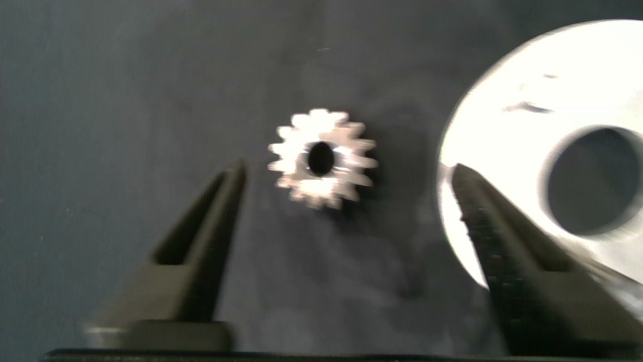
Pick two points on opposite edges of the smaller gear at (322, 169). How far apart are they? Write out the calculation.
Actual span ≈ 4.4 cm
Opposite edges: (321, 206), (325, 109)
Span in pixels = sqrt((325 - 321)^2 + (206 - 109)^2) = 97 px
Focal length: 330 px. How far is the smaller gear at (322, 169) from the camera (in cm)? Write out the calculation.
Depth = focal length * actual span / span in pixels = 330 * 4.4 / 97 = 15.0 cm
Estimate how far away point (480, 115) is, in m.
0.151
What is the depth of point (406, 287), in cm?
16.6
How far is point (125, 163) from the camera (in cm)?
17.0
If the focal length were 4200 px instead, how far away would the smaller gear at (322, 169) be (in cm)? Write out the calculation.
Depth = focal length * actual span / span in pixels = 4200 * 4.4 / 97 = 190.5 cm
